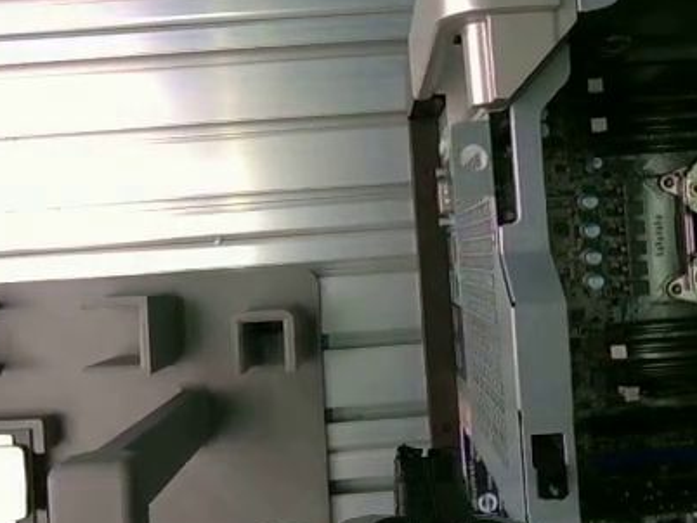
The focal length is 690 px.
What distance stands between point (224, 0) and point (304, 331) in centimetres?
18.5

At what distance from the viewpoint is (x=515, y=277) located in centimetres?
21.0

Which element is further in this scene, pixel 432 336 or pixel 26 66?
pixel 26 66

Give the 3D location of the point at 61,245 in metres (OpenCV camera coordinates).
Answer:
(-0.155, -0.009, 0.380)

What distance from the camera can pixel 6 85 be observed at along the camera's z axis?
1.252 ft

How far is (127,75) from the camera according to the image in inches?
14.89

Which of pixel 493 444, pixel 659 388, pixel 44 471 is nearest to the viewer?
pixel 493 444

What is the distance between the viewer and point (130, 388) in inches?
14.69

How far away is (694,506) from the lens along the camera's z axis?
284 millimetres

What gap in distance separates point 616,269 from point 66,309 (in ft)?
0.956

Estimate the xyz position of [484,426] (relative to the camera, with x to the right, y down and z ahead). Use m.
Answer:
(0.056, 0.067, 0.277)

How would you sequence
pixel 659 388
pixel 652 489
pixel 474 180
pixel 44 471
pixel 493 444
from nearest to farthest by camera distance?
pixel 474 180 → pixel 493 444 → pixel 652 489 → pixel 659 388 → pixel 44 471

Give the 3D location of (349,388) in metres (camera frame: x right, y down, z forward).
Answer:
(0.001, 0.069, 0.374)

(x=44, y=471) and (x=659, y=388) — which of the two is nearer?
(x=659, y=388)

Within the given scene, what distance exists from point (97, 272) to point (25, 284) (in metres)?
0.039

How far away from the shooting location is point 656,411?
34.8 cm

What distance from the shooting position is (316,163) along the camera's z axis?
37.5 cm

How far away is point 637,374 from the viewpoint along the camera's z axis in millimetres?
342

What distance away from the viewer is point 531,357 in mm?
203

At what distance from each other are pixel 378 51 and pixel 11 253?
22.8 cm

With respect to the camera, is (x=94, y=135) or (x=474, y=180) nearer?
(x=474, y=180)

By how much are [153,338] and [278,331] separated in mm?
62

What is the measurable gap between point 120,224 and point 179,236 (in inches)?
1.29
